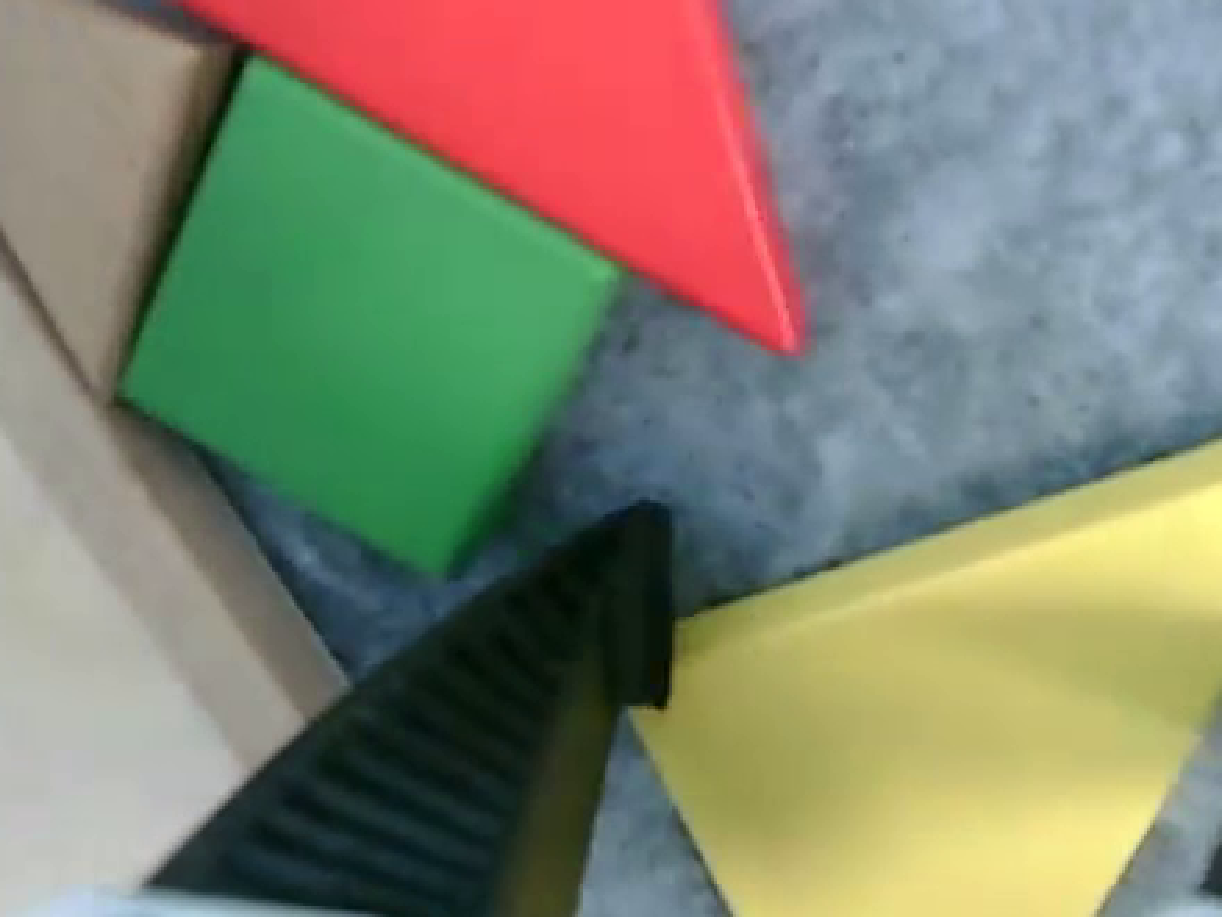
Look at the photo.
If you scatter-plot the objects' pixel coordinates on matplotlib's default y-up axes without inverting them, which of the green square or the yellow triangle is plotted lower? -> the green square
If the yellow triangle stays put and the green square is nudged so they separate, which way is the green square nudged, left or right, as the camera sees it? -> left
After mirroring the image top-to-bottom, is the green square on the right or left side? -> left
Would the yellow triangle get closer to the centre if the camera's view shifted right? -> yes
